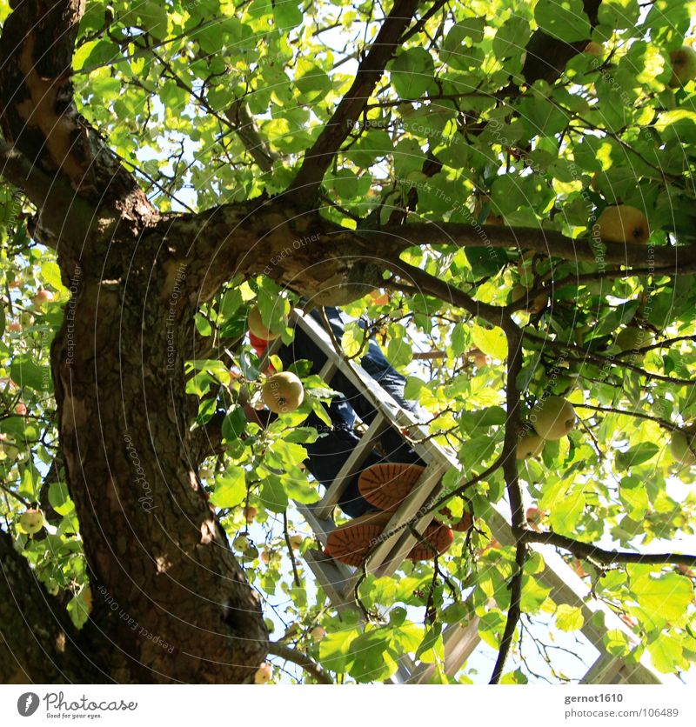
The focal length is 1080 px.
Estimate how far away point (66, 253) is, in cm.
189.7
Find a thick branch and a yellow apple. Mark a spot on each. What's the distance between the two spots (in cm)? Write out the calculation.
Thick branch: at (526, 241), depth ~ 183.6 cm
Yellow apple: at (623, 224), depth ~ 183.6 cm
Gap across the image ~ 16.6 cm
Depth gap = 183.6 - 183.6 = 0.0 cm
Total distance = sqrt(gap across the image**2 + depth gap**2) = sqrt(16.6**2 + 0.0**2) = 16.6 cm
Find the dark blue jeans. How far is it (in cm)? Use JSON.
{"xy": [348, 412], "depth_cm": 329.6}
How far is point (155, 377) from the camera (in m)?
1.782
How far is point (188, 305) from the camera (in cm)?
188.6
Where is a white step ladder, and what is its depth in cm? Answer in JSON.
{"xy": [404, 541], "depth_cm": 264.6}
